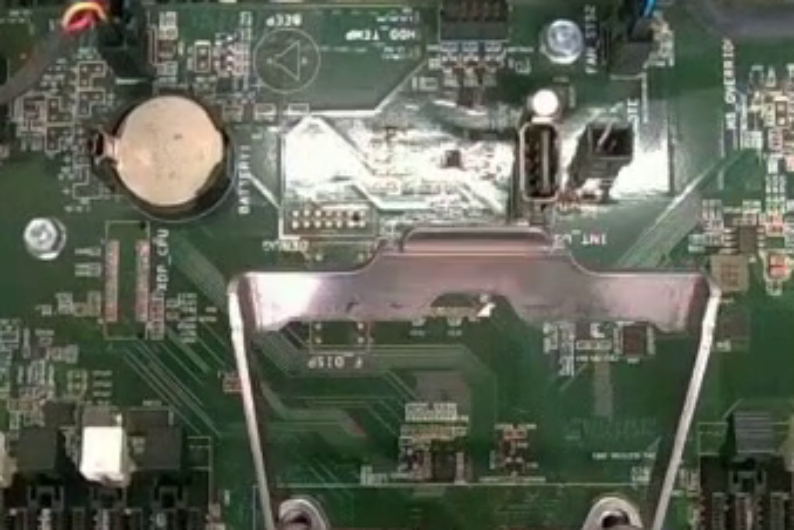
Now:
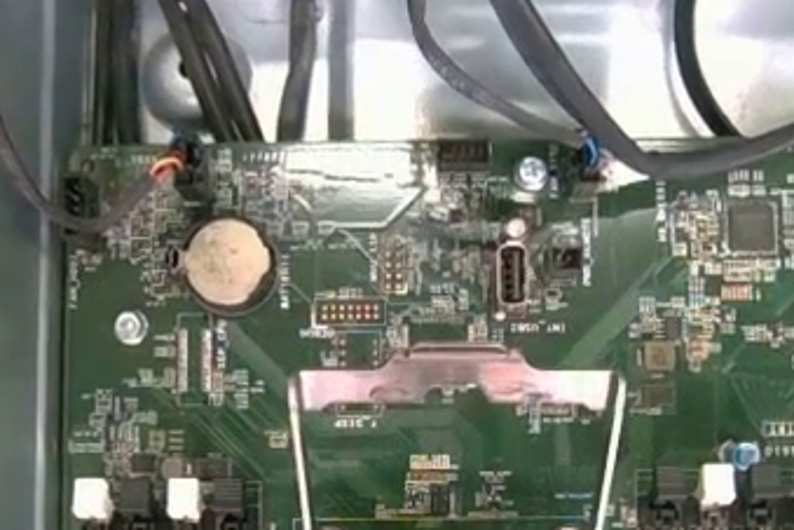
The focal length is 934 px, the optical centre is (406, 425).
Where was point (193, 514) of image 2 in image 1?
[115, 474]
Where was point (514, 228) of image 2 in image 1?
[541, 102]
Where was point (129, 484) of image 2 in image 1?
[33, 435]
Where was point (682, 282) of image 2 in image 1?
[757, 182]
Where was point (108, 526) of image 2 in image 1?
[5, 491]
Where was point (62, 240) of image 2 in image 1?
out of view
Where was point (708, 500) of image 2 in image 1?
out of view
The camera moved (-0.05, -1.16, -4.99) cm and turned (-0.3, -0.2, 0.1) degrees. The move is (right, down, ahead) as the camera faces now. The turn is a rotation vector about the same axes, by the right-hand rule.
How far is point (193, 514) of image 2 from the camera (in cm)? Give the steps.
In image 1: (115, 474)
Lens distortion: small
Without the rotation = (115, 474) rotated by (0.3, 0.2, -0.1) degrees = (119, 470)
Parallax in x = 119 - 193 = -74 px
Pixels from centre = 119 - 406 = -287 px
Depth = (focal length * move right - pixels from centre * move ahead) / parallax = (934 * (-0.05) - (-287) * (-4.99)) / (-74) = (-46.7 - 1432.13) / (-74) = -1478.83 / (-74) = 20.0 cm
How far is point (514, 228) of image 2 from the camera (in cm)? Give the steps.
In image 1: (541, 102)
Lens distortion: small
Without the rotation = (541, 102) rotated by (0.3, 0.2, -0.1) degrees = (544, 96)
Parallax in y = 96 - 228 = -132 px
Pixels from centre = 96 - 425 = -329 px
Depth = (focal length * move down - pixels from centre * move ahead) / parallax = (934 * (-1.16) - (-329) * (-4.99)) / (-132) = (-1083.44 - 1641.71) / (-132) = -2725.15 / (-132) = 20.6 cm
